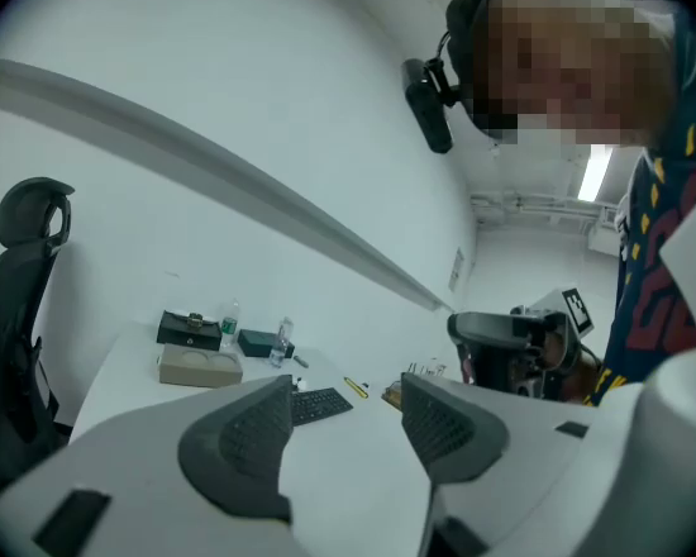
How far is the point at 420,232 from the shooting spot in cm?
149.4

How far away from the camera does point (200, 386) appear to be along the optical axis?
1.412 feet

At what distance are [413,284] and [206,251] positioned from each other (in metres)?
1.68

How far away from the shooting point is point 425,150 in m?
1.36

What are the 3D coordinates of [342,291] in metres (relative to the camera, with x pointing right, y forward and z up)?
(-0.037, 1.222, -0.086)

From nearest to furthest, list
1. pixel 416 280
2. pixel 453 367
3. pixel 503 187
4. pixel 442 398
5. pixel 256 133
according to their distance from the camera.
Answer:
pixel 442 398 < pixel 256 133 < pixel 416 280 < pixel 503 187 < pixel 453 367

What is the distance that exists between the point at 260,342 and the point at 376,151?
1.20 m

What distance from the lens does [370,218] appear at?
1.07 meters

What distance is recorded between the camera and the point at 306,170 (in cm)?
76.3

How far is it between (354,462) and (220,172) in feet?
3.64

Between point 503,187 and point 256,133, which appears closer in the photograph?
point 256,133

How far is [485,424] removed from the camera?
0.04 meters

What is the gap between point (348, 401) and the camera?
65.8 cm

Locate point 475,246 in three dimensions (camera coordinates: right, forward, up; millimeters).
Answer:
(2131, 2842, 555)

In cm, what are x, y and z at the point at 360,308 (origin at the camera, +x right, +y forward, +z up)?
(8.7, 136.3, -21.5)

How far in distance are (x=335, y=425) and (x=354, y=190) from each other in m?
1.04

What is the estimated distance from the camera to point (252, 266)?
83.4cm

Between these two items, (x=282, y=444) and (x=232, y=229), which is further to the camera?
(x=232, y=229)

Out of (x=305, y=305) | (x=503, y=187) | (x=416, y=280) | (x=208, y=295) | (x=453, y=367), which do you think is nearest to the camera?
(x=208, y=295)

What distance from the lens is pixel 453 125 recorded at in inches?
59.40

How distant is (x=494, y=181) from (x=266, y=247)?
2718 millimetres

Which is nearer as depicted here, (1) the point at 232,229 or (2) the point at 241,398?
(2) the point at 241,398

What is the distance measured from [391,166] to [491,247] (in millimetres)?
2581
